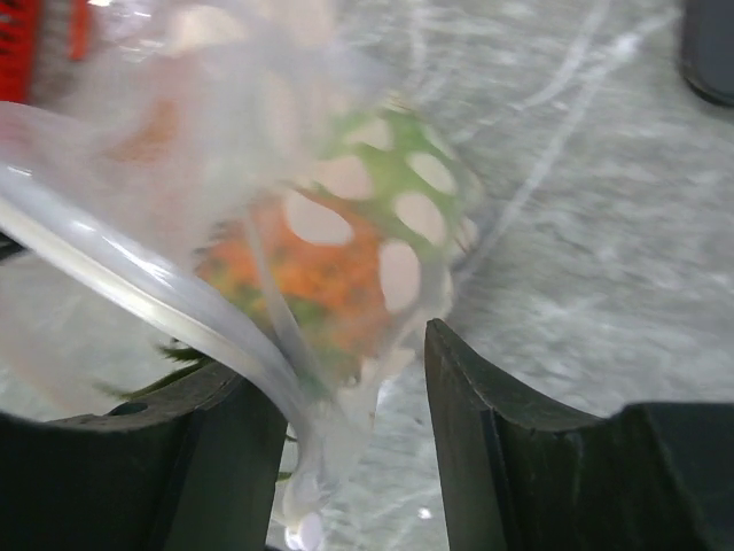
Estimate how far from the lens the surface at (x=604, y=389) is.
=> 30.9 cm
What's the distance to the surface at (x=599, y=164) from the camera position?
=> 30.7 cm
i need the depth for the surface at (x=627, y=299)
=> 30.5 cm
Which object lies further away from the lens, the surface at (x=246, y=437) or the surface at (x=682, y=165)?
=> The surface at (x=682, y=165)
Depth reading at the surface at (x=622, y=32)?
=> 30.1 cm
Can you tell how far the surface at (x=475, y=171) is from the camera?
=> 32.7 cm
